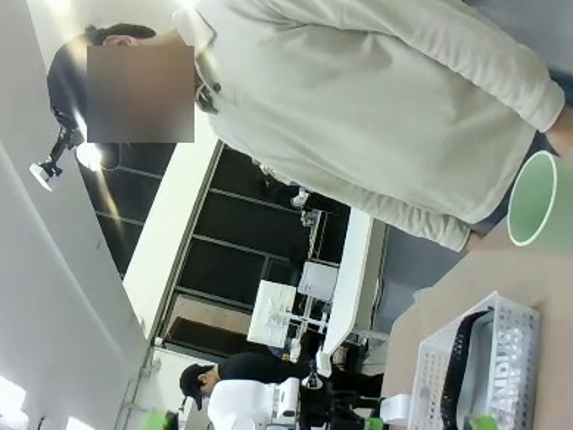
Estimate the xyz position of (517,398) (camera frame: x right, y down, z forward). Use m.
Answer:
(0.287, 0.222, 0.589)

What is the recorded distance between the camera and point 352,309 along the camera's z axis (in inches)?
83.73

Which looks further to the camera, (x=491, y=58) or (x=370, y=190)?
(x=370, y=190)

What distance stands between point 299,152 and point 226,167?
16.523 feet

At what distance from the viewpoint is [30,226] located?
106.31 inches

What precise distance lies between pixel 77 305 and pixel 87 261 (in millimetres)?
322

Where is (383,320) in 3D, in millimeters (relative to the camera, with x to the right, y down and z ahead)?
(779, 836, 4158)

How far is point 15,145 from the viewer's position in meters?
2.40

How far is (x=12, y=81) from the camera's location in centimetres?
224.2

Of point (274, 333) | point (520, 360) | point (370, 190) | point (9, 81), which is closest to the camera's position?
point (520, 360)

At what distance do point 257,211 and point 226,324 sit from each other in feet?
4.28

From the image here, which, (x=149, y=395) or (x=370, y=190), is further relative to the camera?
(x=149, y=395)

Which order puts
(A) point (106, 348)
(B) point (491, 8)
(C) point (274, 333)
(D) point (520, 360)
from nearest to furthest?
(D) point (520, 360), (B) point (491, 8), (A) point (106, 348), (C) point (274, 333)

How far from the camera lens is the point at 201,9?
825 mm

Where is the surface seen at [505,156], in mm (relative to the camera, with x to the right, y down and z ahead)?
(358, -99, 822)

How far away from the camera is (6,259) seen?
2516mm

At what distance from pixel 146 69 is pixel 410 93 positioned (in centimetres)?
41.8

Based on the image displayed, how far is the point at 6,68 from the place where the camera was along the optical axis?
2.17m

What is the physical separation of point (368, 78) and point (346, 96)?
4.4 centimetres

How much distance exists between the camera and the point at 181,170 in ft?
18.57

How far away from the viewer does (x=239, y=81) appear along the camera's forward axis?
84.0cm

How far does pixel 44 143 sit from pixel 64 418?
209.2 cm
